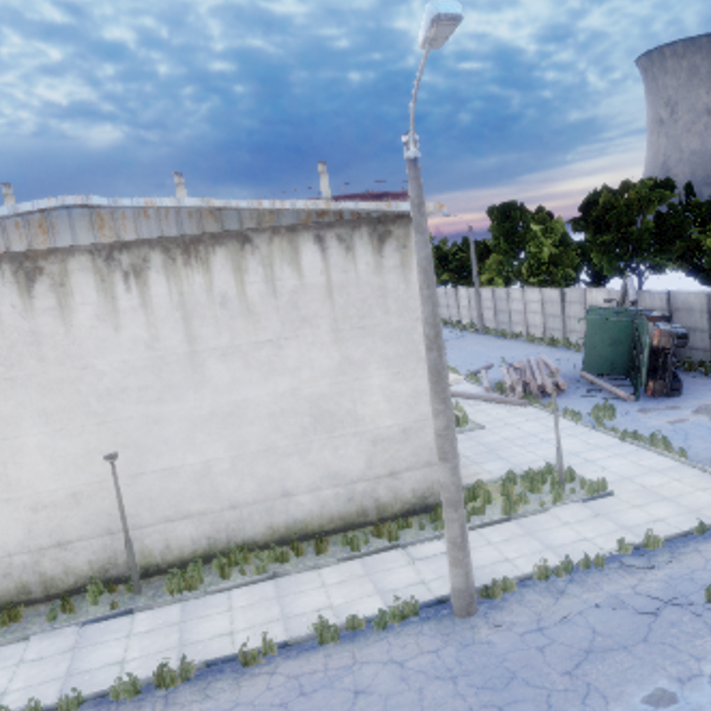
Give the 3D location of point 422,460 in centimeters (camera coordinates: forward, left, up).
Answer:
(1839, -187, -285)

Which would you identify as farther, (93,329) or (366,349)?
(366,349)

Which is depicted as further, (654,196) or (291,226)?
(654,196)

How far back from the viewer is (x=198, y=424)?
17.2 m

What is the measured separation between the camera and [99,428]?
16.7m

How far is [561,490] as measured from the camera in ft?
58.4

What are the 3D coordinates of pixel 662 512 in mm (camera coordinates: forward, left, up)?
(16098, -7608, -3877)

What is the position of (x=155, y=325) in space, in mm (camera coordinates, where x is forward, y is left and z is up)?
(16737, 4547, 683)

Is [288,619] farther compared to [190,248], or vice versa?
[190,248]

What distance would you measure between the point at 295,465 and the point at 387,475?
8.07 feet

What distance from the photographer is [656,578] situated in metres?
13.1

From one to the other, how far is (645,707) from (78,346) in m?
13.6

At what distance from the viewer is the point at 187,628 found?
14420mm

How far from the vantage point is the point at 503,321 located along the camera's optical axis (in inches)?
2161

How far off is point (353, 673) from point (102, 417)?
8.58 metres

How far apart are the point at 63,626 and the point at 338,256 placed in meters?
10.2

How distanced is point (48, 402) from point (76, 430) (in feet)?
2.82

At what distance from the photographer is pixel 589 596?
507 inches

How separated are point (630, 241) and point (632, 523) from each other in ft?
92.4

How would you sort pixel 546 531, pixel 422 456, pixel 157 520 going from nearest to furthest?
1. pixel 546 531
2. pixel 157 520
3. pixel 422 456

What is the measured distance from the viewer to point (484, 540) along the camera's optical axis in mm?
16221

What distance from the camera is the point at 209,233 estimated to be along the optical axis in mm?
16770

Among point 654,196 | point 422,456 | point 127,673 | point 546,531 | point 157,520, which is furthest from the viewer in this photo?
point 654,196
